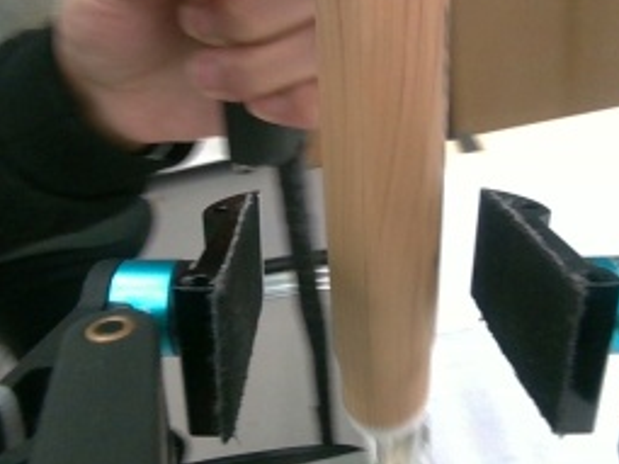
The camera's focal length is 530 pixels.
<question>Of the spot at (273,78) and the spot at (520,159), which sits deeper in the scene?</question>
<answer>the spot at (520,159)</answer>
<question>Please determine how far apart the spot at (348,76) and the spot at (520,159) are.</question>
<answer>41.5 cm</answer>
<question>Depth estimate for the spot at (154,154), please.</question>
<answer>23.4 cm</answer>
